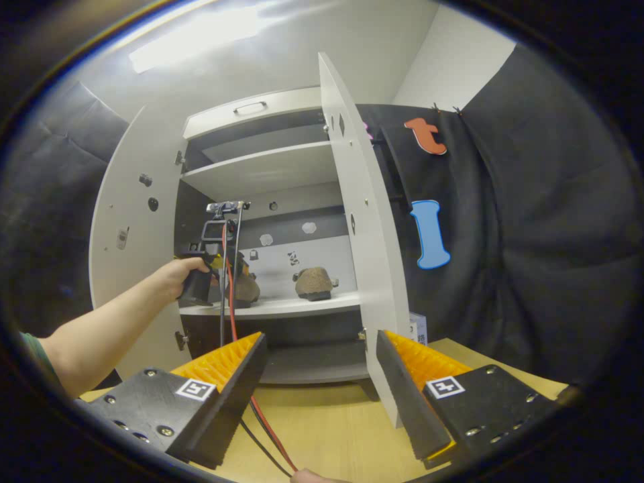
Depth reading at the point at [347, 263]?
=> 0.723 meters
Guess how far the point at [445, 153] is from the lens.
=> 0.839 meters
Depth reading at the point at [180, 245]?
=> 0.526 meters
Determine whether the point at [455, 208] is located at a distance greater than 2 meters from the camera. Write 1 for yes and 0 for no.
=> 0
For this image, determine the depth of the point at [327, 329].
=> 0.707 meters
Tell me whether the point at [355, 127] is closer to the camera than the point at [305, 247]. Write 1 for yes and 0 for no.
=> 1
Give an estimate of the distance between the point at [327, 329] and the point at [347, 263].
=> 0.277 meters
